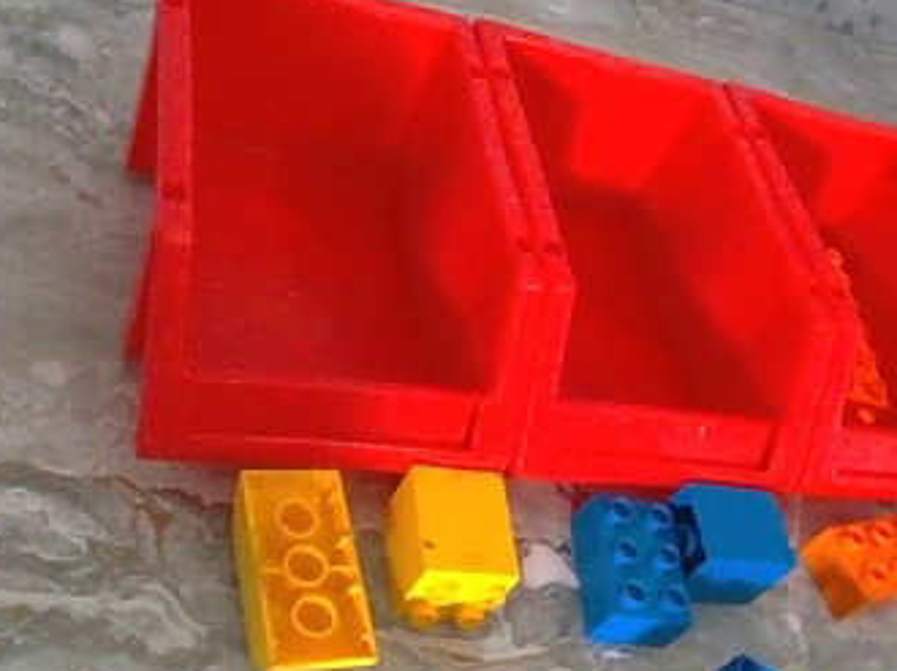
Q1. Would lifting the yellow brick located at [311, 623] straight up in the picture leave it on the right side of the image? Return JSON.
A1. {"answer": "no"}

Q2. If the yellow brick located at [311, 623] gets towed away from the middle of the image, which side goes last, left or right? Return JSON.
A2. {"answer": "right"}

